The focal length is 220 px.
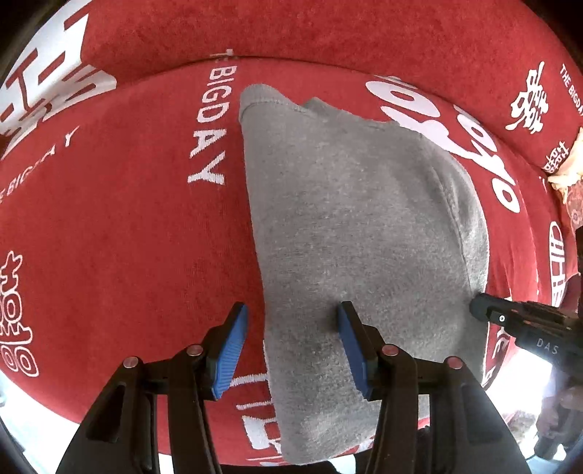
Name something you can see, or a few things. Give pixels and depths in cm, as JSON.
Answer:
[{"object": "grey fleece garment", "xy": [358, 227], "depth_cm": 12.9}]

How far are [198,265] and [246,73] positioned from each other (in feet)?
0.796

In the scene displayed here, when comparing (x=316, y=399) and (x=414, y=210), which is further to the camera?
(x=414, y=210)

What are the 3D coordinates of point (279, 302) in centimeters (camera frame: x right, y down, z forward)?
(-0.6, 2.9, 11.7)

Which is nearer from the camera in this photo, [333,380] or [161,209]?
[333,380]

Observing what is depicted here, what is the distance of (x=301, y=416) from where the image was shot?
10.5 cm

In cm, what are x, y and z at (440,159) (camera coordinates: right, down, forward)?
(13.4, -8.0, 15.9)

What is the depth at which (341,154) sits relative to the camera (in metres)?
0.141

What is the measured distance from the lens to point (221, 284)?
0.168 metres

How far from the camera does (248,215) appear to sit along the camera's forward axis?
0.590 ft

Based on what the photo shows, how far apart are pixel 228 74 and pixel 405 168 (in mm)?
243

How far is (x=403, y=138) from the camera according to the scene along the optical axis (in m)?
0.161

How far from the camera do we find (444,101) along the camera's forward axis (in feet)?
0.961

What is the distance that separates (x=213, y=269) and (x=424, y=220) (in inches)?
6.50

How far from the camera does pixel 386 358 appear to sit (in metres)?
0.068

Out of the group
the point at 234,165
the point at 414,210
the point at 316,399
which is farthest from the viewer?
the point at 234,165

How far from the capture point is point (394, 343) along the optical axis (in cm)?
12.3

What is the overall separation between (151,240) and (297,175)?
13.5cm
